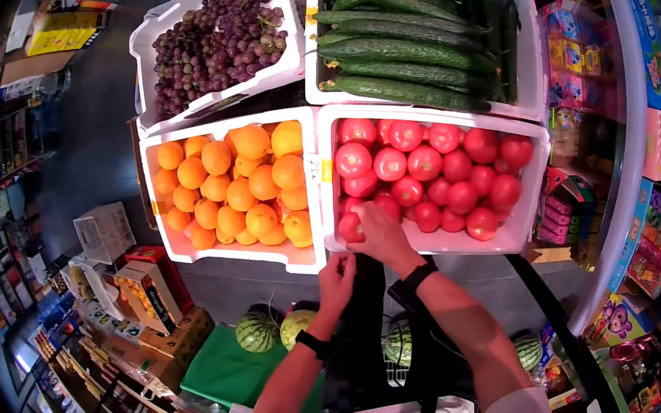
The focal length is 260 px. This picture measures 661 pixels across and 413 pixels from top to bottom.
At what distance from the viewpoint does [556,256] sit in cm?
47.6

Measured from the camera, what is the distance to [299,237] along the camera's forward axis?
564mm

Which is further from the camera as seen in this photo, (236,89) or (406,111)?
(236,89)

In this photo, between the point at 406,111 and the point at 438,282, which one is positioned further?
the point at 406,111

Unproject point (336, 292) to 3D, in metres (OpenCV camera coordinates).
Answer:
(0.010, 0.154, 0.443)

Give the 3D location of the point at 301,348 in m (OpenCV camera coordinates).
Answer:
(-0.053, 0.240, 0.385)

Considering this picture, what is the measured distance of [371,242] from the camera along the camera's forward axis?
0.452 meters

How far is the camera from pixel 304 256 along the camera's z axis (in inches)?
24.93

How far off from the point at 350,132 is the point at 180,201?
0.479 meters

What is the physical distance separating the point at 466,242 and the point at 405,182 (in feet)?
0.637

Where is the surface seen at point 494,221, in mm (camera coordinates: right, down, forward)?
(350, 32, 469)

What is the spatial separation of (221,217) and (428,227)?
494mm

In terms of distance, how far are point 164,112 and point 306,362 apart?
0.729 meters

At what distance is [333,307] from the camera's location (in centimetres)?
43.7

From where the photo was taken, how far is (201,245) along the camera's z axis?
2.215 feet

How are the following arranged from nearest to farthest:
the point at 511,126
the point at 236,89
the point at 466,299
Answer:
the point at 466,299 → the point at 511,126 → the point at 236,89

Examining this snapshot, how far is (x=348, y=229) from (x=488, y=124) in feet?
1.095

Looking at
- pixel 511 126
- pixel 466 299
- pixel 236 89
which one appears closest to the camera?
pixel 466 299

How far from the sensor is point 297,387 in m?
0.331

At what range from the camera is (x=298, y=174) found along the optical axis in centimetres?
49.1

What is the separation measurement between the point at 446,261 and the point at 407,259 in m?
0.773

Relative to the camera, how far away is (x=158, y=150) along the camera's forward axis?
541mm
